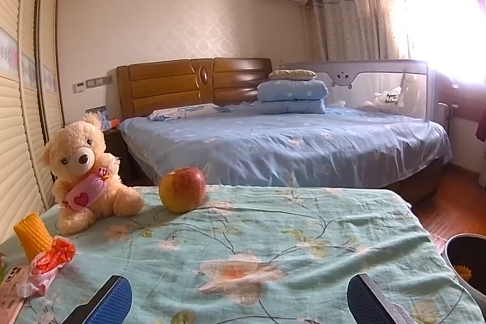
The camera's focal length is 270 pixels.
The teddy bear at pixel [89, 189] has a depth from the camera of 43.1 cm.
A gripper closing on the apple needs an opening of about 9.0 cm.
